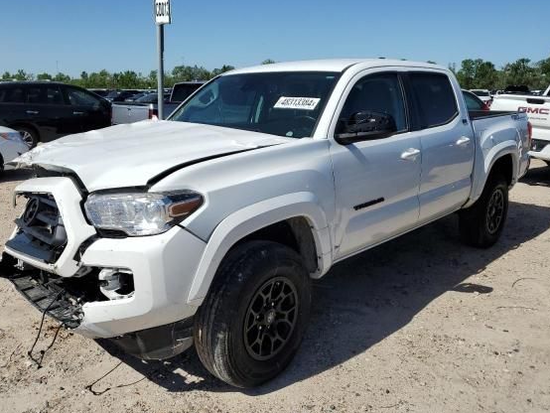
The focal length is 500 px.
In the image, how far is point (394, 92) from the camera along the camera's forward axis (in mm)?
3952

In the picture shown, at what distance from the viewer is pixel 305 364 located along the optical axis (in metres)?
3.18

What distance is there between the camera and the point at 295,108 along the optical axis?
342 centimetres

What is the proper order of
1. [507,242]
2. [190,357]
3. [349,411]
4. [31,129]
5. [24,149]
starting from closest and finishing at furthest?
[349,411] → [190,357] → [507,242] → [24,149] → [31,129]

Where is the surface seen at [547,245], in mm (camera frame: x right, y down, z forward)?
(2987, 428, 5549)

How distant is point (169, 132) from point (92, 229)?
3.91ft

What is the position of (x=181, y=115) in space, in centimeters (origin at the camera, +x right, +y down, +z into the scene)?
(-79, -77, 421)

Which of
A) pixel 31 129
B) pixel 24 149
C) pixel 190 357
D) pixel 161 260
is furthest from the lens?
pixel 31 129

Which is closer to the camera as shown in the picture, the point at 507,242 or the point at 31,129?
the point at 507,242

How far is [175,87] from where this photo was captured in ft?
43.2

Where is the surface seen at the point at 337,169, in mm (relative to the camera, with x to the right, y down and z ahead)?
(389, -235, 3154)

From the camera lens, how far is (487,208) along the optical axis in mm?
5157

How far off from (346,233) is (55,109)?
9325mm

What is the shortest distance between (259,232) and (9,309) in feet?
7.12

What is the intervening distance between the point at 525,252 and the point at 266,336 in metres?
3.61

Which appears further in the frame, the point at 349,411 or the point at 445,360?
the point at 445,360

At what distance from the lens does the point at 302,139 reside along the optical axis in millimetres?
3122

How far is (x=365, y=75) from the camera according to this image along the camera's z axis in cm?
360

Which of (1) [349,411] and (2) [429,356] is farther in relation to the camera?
(2) [429,356]

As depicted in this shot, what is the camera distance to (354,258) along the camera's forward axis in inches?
200

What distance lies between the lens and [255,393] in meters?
2.89

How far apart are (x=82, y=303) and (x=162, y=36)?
5.96m

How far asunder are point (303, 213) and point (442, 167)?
1.82 m
